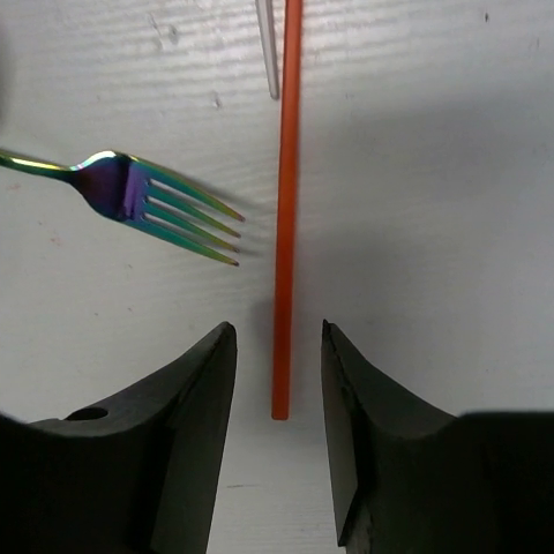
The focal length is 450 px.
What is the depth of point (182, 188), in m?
0.150
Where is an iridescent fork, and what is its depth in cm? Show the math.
Pixel: (128, 189)
Opposite edges: (95, 210), (118, 152)
Size in the image = sqrt((118 - 95)**2 + (210 - 152)**2) = 62 px
Actual size ~ 2.2 cm
Distance from the camera = focal length * actual size / size in the image = 450 * 2.2 / 62 = 16.0 cm
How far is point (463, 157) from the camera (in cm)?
14.2
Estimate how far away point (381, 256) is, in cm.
15.7
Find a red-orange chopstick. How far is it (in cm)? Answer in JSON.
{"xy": [292, 22], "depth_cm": 12.9}
